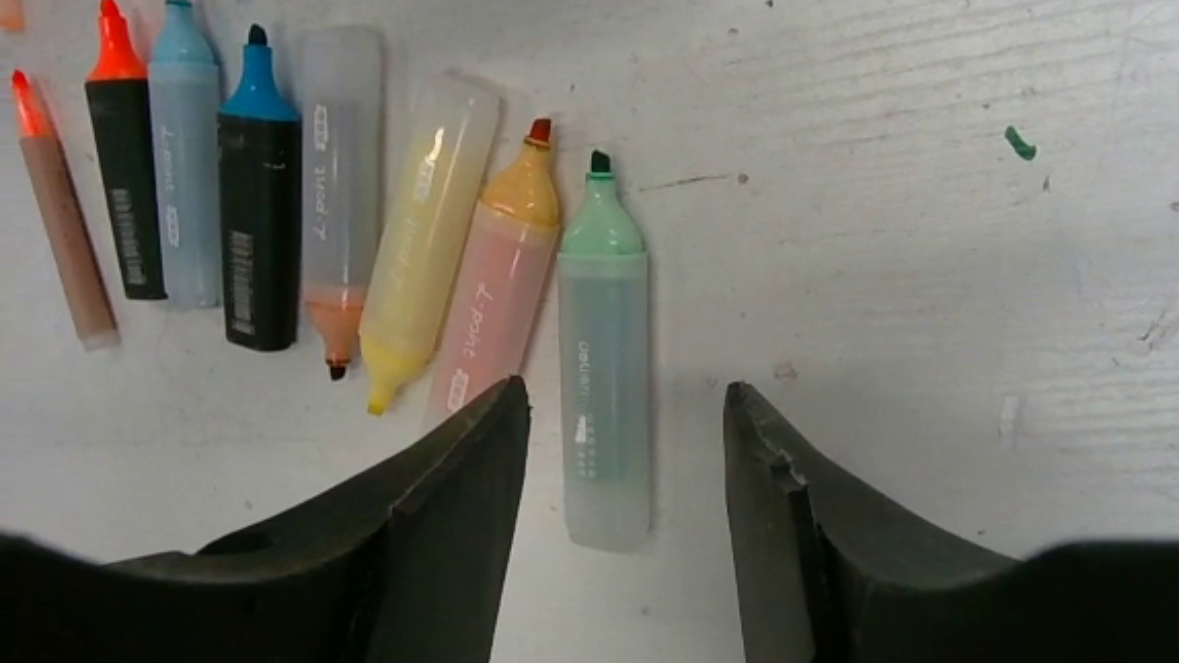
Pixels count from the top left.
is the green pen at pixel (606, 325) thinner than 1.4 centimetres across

no

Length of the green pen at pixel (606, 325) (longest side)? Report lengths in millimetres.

109 millimetres

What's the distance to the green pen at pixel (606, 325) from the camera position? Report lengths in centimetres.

20.9 centimetres

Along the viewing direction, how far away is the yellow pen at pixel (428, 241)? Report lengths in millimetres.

220 millimetres

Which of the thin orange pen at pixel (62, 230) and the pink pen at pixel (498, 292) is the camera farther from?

the thin orange pen

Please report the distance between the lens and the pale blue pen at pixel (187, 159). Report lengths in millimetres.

253 millimetres

